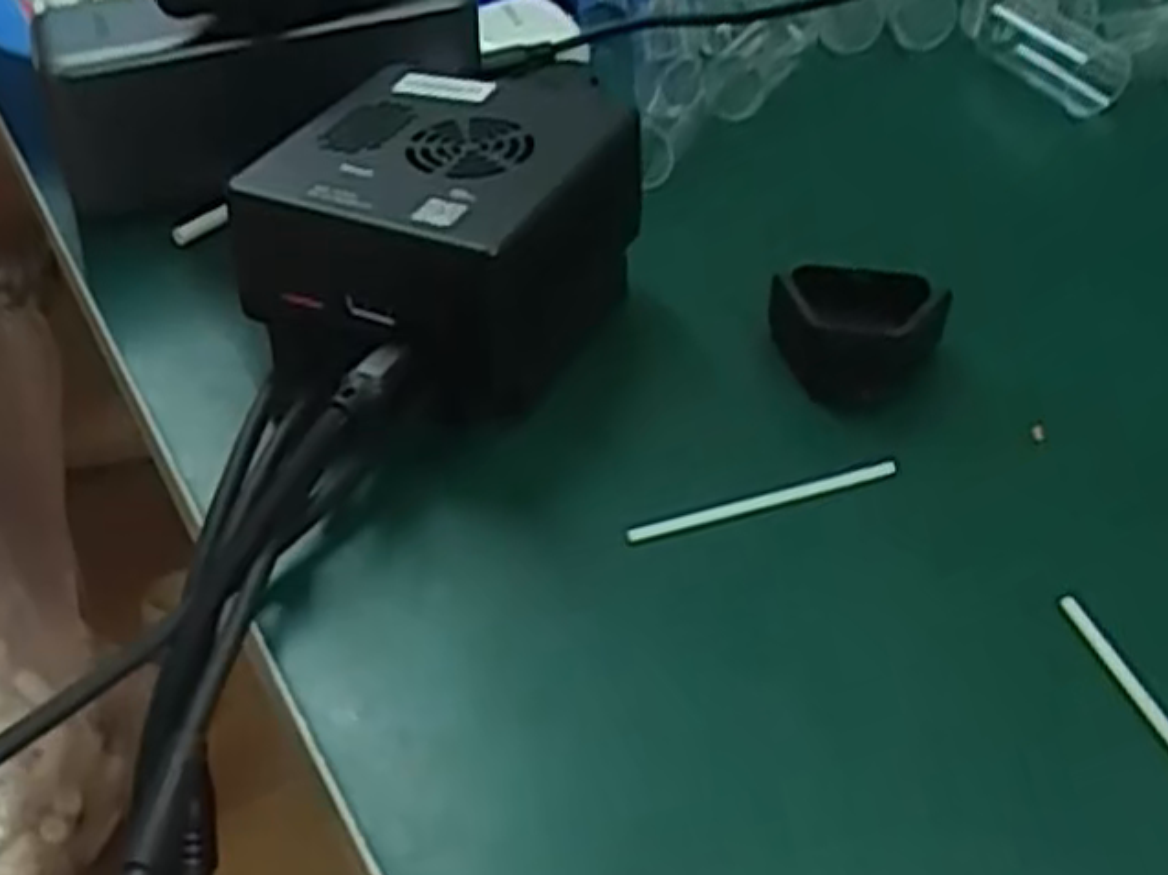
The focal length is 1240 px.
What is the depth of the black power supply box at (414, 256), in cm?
30.5
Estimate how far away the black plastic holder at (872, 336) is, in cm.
29.5
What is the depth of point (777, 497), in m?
0.26
